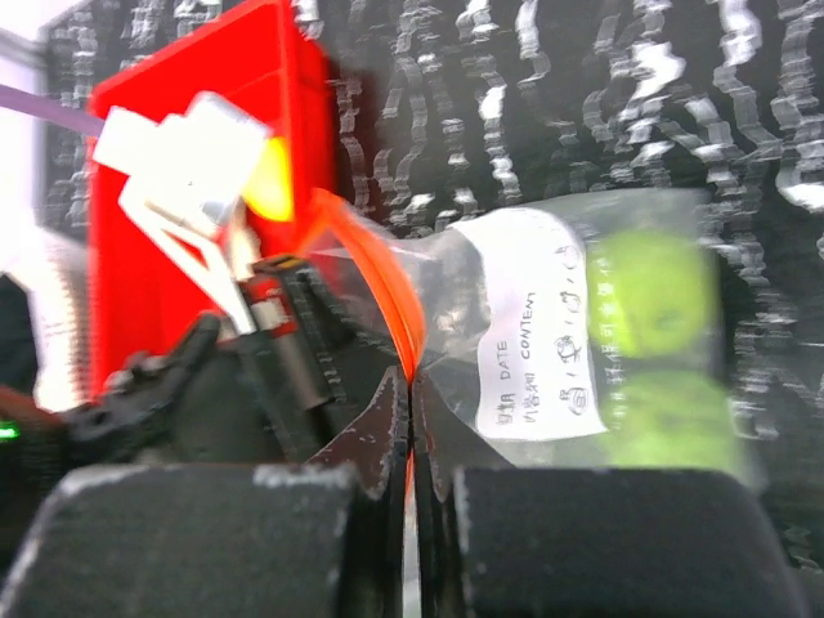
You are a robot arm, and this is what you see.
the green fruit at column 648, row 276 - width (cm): 8.3
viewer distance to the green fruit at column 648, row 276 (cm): 34.7
